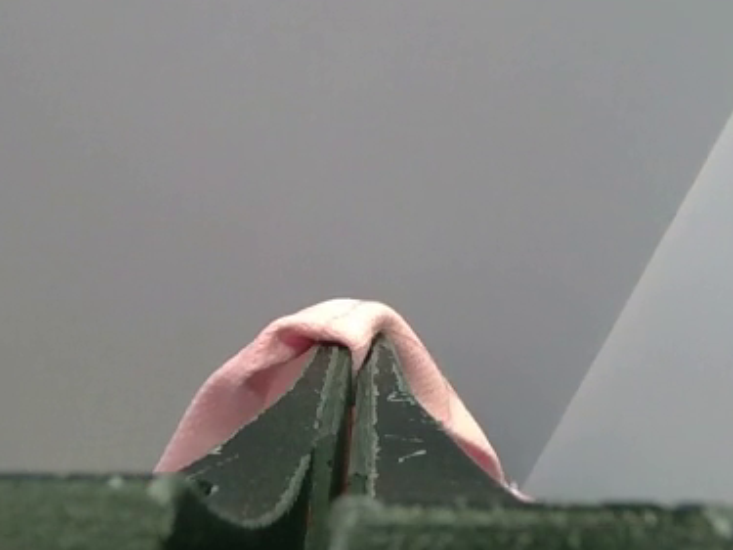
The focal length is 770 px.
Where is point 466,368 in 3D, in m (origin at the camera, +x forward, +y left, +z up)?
(0.984, -0.128, -0.120)

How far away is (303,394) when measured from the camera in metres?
0.108

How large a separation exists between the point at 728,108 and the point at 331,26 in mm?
566

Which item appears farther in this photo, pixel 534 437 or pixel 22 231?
pixel 534 437

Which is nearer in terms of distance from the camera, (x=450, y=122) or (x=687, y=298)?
(x=450, y=122)

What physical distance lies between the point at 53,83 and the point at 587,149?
0.578 metres

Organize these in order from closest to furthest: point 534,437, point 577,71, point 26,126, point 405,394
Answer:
point 405,394, point 26,126, point 577,71, point 534,437

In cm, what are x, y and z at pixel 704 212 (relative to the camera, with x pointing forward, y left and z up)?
(98.5, -44.4, 8.2)

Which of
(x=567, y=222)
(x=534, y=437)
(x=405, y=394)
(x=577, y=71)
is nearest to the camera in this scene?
(x=405, y=394)

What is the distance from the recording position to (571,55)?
0.807 meters

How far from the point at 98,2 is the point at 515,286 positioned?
577 millimetres

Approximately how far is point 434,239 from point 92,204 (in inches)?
14.38

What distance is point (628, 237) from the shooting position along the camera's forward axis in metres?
0.998

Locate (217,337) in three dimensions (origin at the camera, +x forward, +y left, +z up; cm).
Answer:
(79.5, 15.2, -6.4)

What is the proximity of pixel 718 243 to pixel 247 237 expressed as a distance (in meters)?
0.607

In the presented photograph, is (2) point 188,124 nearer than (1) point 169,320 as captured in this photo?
Yes

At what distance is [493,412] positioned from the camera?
1.053 m

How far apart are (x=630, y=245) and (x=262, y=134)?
1.797 feet

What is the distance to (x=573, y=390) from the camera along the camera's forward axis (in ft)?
3.650

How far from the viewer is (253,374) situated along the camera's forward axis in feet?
0.547

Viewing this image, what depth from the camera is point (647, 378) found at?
102.3 centimetres

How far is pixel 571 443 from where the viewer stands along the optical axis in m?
1.113

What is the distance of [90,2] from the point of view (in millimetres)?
586
